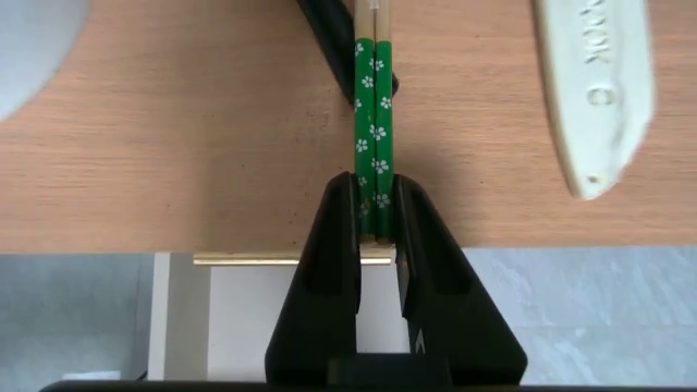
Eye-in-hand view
(1) Estimate depth: the surface at <577, 278>. (Unit: inches) A rough figure will do. Write numbers in words.
Solution: Thirty-seven inches
(2) Checking: how far is the surface at <239, 127> from my camera right now in inches? A rough figure will do. Write numbers in words.
Solution: Seven inches
(3) distance camera the surface at <599, 296>
(Unit: inches) A rough figure will do. Write numbers in words.
Solution: Thirty-seven inches
(4) Where along the depth axis is the surface at <510, 259>, counting from the camera in inches? A rough figure will do. Write numbers in words.
Solution: Thirty-seven inches
(5) Please compute the straight-line distance between the surface at <577, 278> and the surface at <510, 259>. (Unit: inches) A rough figure will do. Write numbers in words.
Solution: Seven inches
(6) What's the range from the camera to the surface at <19, 249> in inches? A rough figure will do. Write numbers in words.
Solution: Six inches
(7) How far away from the viewer does the surface at <633, 266> sit in inches? A rough figure will do. Write numbers in words.
Solution: Thirty-seven inches
(8) Please report the distance between the lens and the surface at <581, 366>. (Unit: inches) A rough figure will do. Write numbers in words.
Solution: Thirty-seven inches
